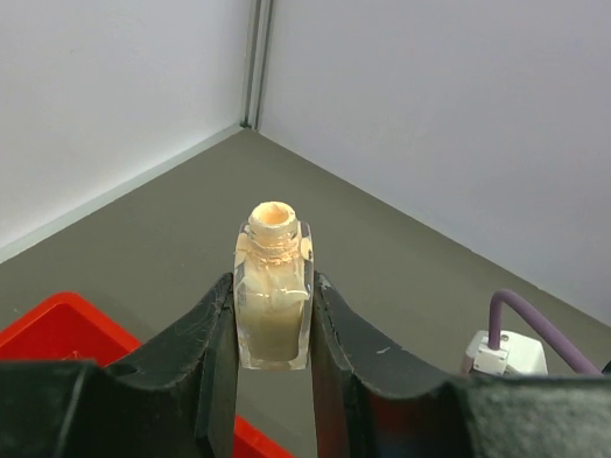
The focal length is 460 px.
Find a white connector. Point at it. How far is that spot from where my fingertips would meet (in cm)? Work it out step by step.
Where the fingertips would meet: at (274, 284), depth ≈ 14.9 cm
White connector: at (520, 356), depth ≈ 30.6 cm
Forward = object depth − fingertip depth = 30.6 − 14.9 = 15.7 cm
Right of the fingertips ≈ 16.7 cm
Down from the fingertips ≈ 6.9 cm
Distance = √(forward² + right² + down²) = √(15.7² + 16.7² + 6.9²) = 23.9 cm
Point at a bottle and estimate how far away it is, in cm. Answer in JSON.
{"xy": [274, 242], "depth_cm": 11.4}
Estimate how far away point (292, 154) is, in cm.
77.5
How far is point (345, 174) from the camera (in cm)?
78.4
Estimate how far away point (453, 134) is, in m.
0.64
